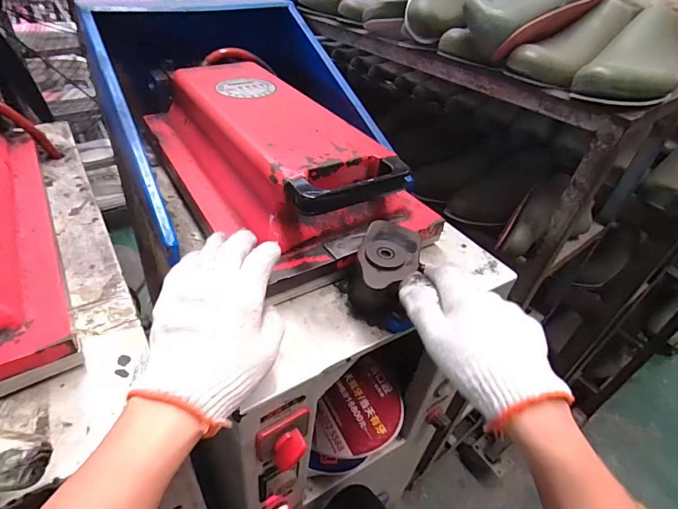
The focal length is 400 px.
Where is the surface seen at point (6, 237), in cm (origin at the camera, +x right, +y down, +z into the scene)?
(-36.8, -1.9, 40.8)

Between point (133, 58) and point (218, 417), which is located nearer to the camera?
point (218, 417)

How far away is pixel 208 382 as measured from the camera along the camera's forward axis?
264mm

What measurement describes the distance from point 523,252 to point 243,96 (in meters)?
0.479

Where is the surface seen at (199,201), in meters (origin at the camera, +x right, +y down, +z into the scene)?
(-0.192, -0.072, 0.526)

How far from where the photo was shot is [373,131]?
0.680 metres

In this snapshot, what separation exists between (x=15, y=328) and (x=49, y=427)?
3.68 inches

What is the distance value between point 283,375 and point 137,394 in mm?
160

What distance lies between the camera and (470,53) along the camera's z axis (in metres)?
0.540

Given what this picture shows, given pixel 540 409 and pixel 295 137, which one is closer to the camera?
pixel 540 409

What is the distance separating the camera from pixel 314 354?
41.3 centimetres

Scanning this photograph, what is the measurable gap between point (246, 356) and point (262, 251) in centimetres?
10.4

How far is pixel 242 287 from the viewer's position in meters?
0.317

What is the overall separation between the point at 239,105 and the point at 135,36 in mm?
372

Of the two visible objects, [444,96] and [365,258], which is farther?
[444,96]

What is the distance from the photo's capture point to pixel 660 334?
42.88 inches

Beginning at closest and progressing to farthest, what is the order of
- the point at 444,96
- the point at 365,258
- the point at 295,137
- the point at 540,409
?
1. the point at 540,409
2. the point at 365,258
3. the point at 295,137
4. the point at 444,96

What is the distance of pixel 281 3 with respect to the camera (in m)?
0.786

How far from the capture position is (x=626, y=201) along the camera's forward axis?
2.439 ft

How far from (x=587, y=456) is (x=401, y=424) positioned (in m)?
0.408

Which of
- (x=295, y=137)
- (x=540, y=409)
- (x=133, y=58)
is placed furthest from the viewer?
(x=133, y=58)

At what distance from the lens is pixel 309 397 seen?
420 millimetres

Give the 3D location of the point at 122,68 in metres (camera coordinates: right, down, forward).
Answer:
(-0.433, -0.372, 0.742)
